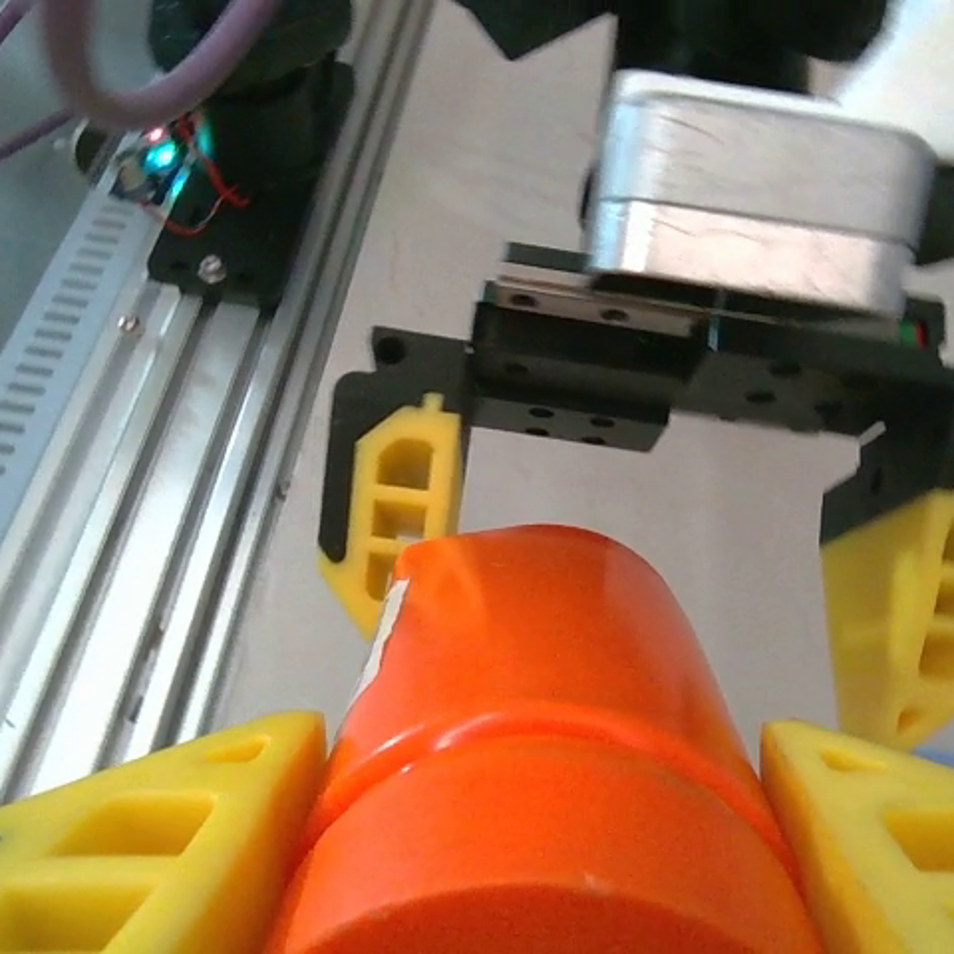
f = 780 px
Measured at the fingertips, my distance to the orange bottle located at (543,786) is 2.9 cm.
